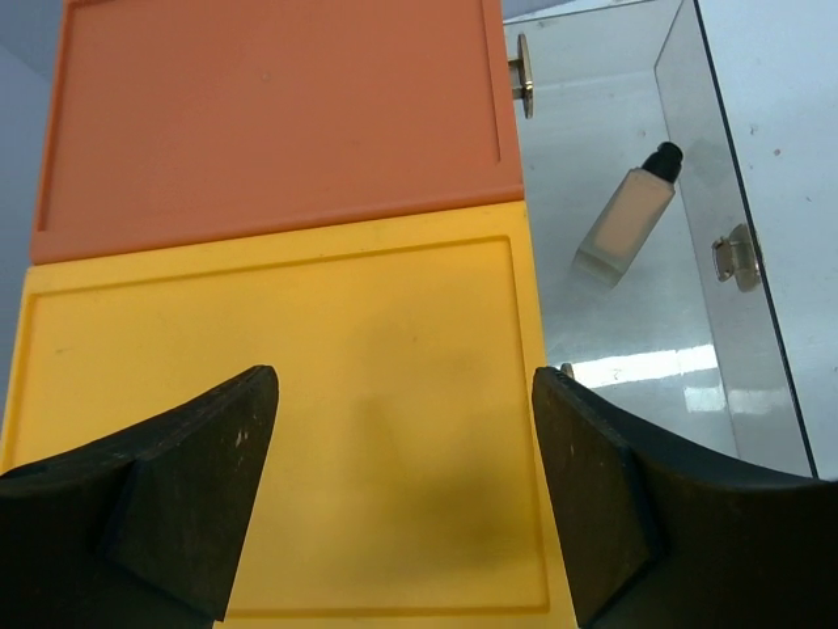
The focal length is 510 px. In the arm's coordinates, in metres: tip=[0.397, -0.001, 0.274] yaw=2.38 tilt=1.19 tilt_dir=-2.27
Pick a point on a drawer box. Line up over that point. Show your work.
Drawer box: at (380, 393)
Where the gripper would land: (429, 400)
Offset right in the picture: about -0.020 m
Offset up in the picture: about 0.003 m
Picture right, in the arm's axes = (cos(yaw), sin(yaw)) = (cos(2.38), sin(2.38)) = (-0.724, 0.690)
Picture up, in the arm's axes = (-sin(yaw), cos(yaw)) = (-0.690, -0.724)
Move = offset right * picture right + offset up * picture up = -0.020 * (-0.724, 0.690) + 0.003 * (-0.690, -0.724) = (0.012, -0.016) m
Target = tip + move = (0.397, -0.001) + (0.012, -0.016) = (0.409, -0.017) m
Distance to move = sqrt(0.012^2 + (-0.016)^2) = 0.02000 m
Lined up before moving (within 0.02 m)? 0.02000 >= 0.02, so no
